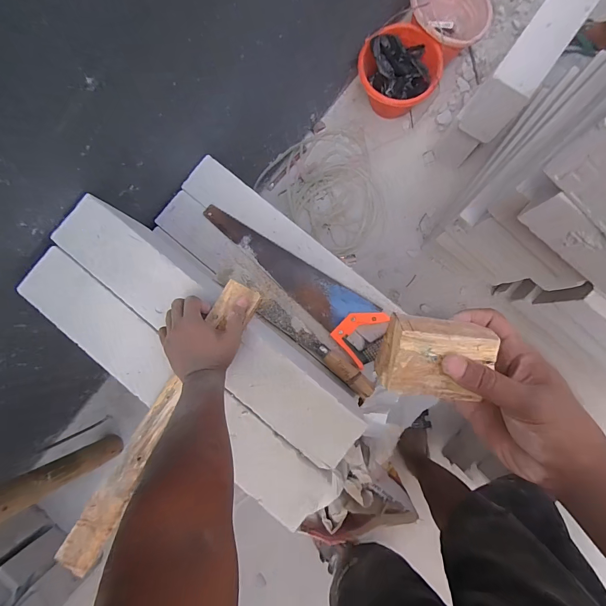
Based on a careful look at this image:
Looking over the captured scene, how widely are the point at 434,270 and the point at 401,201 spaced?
25.7 centimetres

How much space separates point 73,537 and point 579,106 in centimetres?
124.8

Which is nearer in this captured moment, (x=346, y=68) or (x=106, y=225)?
(x=106, y=225)

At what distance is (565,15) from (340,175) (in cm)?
62.8

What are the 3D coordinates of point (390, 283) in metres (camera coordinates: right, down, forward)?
(0.296, -0.066, 1.136)

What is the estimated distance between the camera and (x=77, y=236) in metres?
0.537

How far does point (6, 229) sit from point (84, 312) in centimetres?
15.1

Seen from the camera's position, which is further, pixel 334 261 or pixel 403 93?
pixel 403 93

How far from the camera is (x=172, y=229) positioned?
743 mm

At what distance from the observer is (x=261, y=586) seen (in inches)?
40.54

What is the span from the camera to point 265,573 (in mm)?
1045

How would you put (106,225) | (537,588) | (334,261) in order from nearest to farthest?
(537,588) → (106,225) → (334,261)

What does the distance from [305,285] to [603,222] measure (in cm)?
48.6

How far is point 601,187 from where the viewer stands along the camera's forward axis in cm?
38.0

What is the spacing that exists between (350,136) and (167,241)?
0.745 meters

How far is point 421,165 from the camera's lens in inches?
44.75

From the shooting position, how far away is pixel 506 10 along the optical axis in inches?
44.93

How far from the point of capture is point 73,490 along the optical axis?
1.199 meters

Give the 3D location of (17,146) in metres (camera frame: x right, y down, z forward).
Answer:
(-0.358, -0.197, 0.422)

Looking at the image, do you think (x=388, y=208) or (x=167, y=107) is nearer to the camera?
(x=167, y=107)

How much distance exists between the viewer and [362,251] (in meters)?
1.130

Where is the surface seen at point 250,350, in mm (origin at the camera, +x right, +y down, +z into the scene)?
(-83, 75, 529)

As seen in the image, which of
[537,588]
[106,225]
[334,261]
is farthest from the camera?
[334,261]
